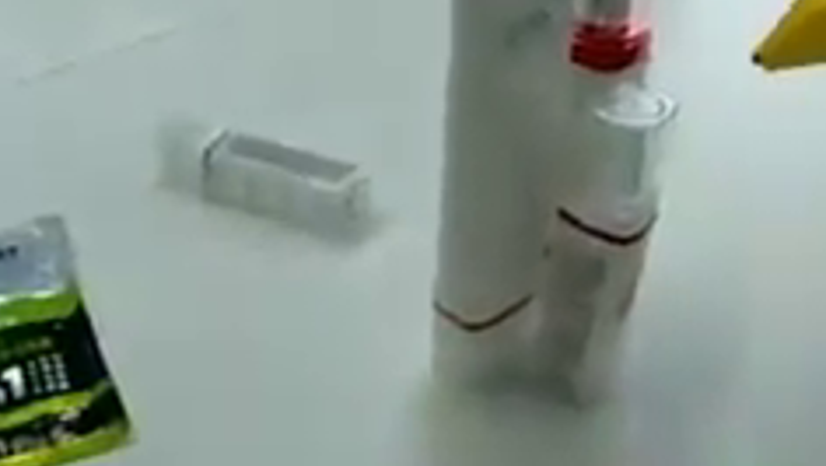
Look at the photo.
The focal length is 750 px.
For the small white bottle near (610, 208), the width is 0.03 m.
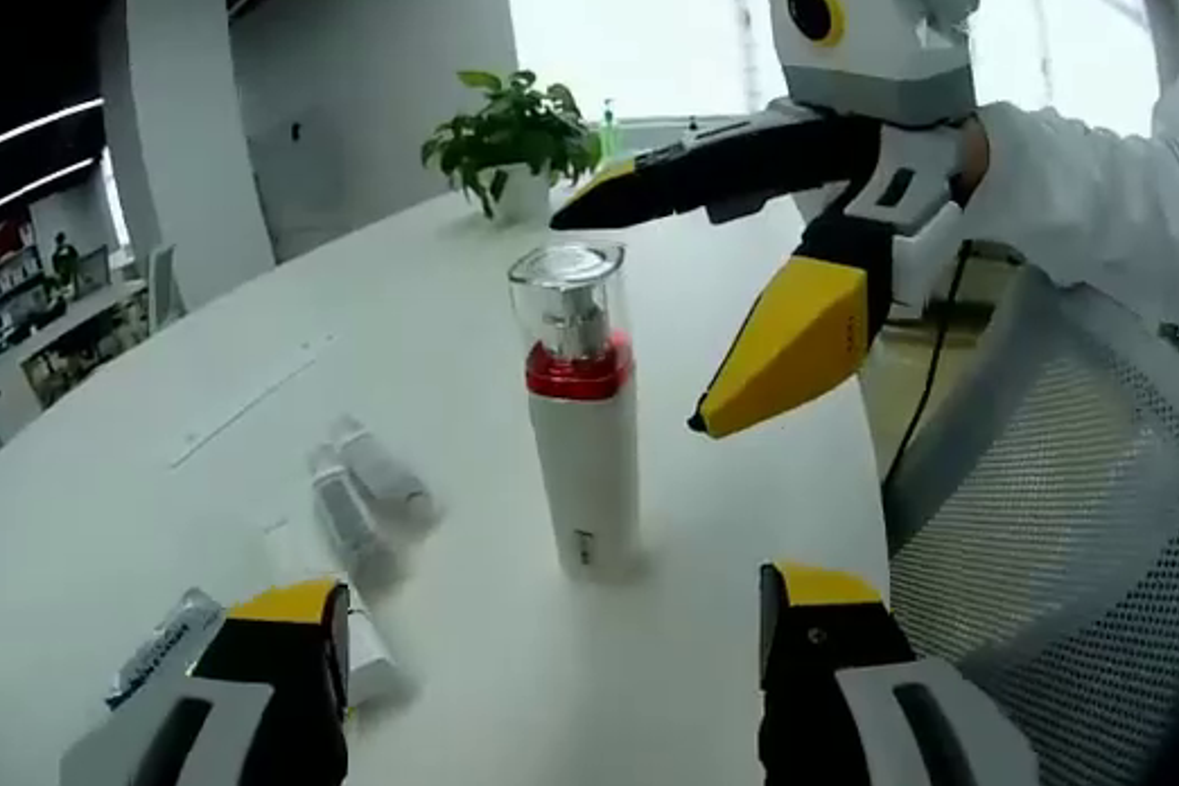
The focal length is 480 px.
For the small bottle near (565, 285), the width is 0.04 m.
